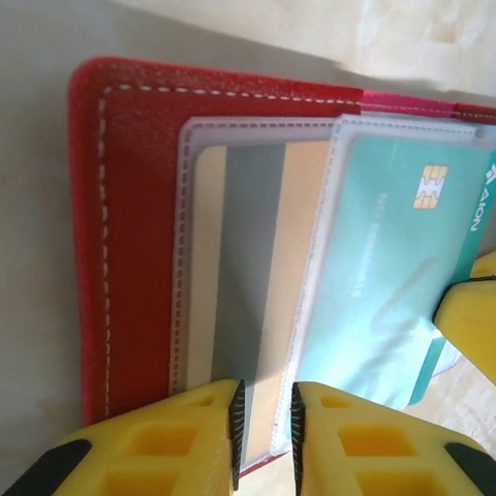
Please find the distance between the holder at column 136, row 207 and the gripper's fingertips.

Right now, the holder at column 136, row 207 is 5.6 cm from the gripper tips.

